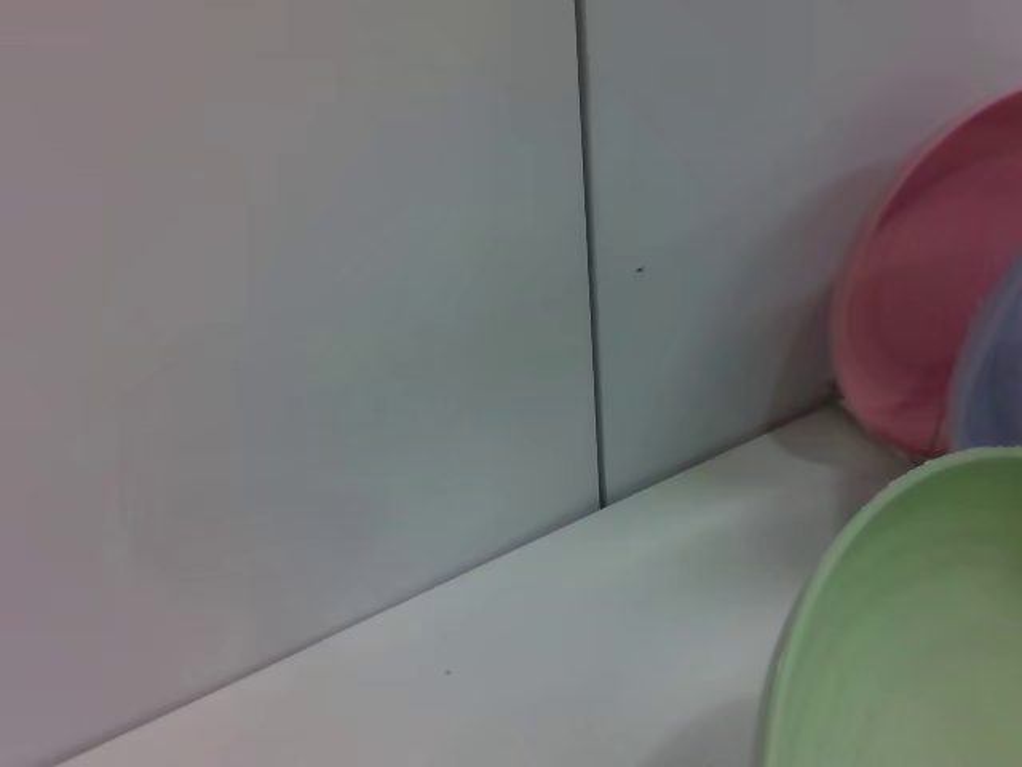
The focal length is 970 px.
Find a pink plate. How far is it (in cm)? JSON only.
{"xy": [926, 302], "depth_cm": 51.9}
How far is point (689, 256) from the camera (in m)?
0.479
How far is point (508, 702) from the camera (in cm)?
43.8
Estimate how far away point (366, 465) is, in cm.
43.8
